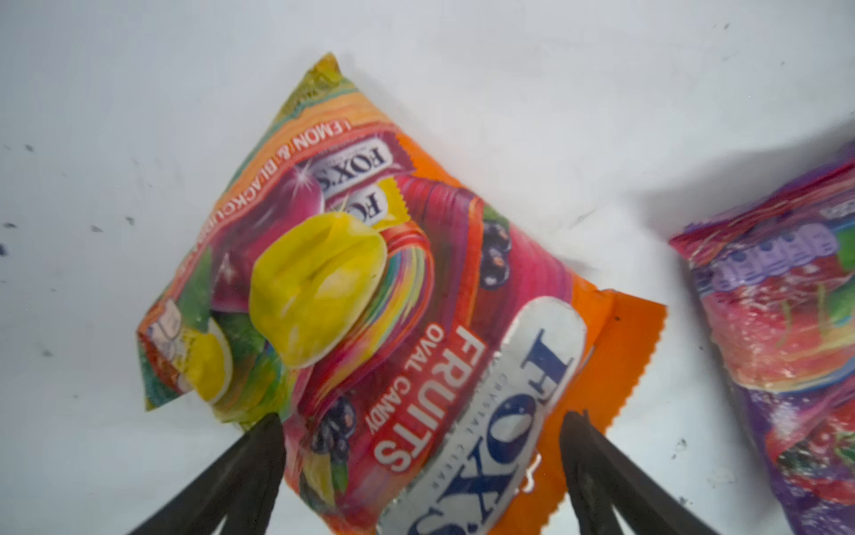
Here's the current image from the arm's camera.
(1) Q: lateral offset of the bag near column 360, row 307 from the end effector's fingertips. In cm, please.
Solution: 1.7 cm left
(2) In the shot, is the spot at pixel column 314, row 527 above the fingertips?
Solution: no
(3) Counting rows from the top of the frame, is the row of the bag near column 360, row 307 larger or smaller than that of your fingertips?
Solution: smaller
